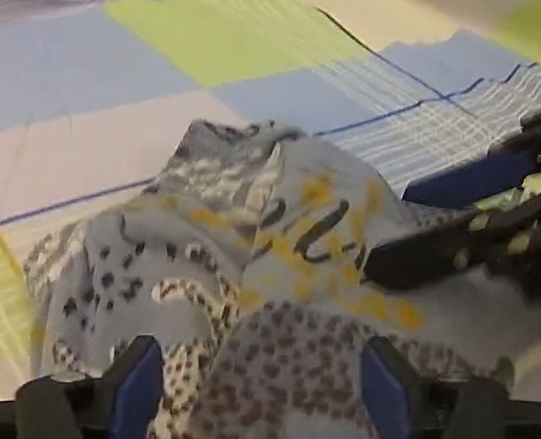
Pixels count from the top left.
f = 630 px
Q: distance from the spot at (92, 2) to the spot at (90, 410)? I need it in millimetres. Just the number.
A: 448
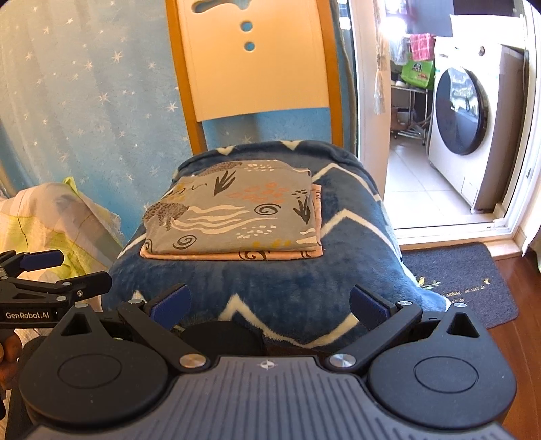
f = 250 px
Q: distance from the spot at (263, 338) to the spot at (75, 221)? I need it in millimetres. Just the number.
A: 539
